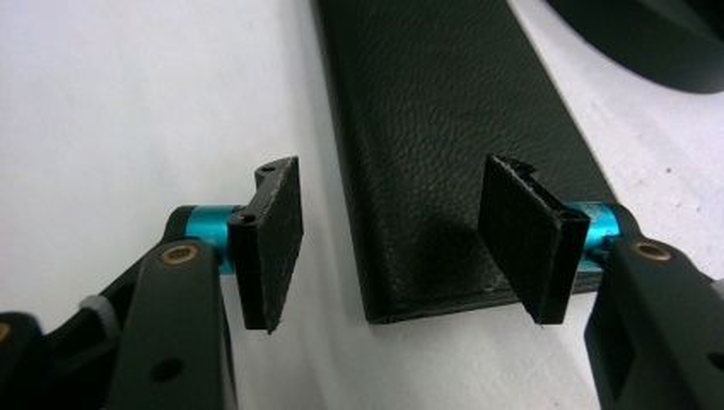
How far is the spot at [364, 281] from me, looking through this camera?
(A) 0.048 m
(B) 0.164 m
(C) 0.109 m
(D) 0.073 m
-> C
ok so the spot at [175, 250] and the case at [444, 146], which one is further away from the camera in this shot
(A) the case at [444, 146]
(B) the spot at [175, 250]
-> A
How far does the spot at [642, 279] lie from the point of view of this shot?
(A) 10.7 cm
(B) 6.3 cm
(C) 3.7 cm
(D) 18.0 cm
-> B
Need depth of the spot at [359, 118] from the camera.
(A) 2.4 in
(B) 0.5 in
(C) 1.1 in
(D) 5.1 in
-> D
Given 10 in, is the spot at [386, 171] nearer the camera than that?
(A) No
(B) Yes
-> B
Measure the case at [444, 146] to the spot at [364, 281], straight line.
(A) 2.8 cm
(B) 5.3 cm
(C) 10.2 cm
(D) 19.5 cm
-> B
